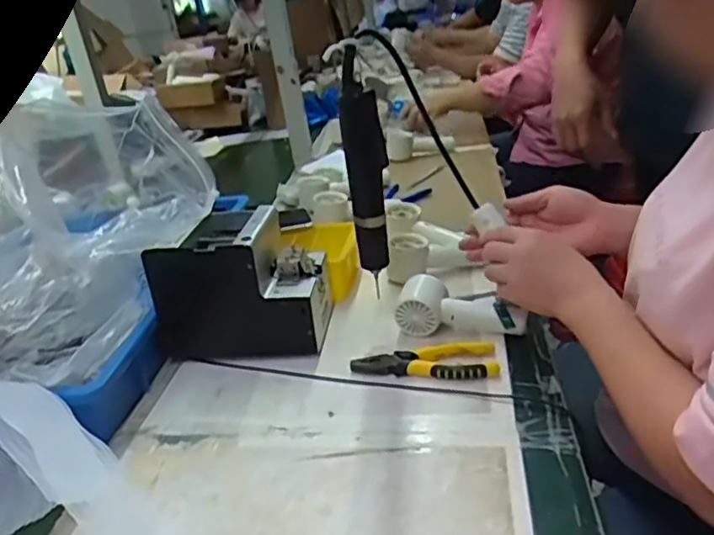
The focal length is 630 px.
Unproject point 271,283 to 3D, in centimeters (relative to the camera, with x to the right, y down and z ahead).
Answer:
(-9.7, 1.9, 71.2)

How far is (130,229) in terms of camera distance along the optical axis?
62.4cm

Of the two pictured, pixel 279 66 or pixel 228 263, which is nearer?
pixel 228 263

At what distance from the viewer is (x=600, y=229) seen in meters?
0.707

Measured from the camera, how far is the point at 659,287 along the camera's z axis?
52.0 centimetres

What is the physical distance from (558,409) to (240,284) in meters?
0.348

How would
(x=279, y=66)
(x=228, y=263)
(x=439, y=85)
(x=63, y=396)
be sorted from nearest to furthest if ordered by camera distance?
(x=63, y=396) → (x=228, y=263) → (x=279, y=66) → (x=439, y=85)

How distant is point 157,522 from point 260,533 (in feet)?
0.279

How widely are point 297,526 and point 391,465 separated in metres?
0.093

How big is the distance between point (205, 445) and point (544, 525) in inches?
12.26

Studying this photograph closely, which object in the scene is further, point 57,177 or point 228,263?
point 57,177

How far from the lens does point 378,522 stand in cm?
49.6

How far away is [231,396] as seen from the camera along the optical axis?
663 millimetres

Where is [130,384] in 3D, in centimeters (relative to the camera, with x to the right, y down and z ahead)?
(-23.9, 12.3, 66.2)

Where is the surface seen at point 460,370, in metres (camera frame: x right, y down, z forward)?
(0.106, 0.106, 0.645)

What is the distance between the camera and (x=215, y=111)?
1858 mm

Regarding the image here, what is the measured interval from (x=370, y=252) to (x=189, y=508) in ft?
1.019

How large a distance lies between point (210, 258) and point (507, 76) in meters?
0.949

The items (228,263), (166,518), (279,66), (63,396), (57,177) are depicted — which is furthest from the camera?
(279,66)

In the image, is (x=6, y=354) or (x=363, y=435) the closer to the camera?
(x=363, y=435)

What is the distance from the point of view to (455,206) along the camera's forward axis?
112.5 cm

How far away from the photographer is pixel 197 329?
713mm

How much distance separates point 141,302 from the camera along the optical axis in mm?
742
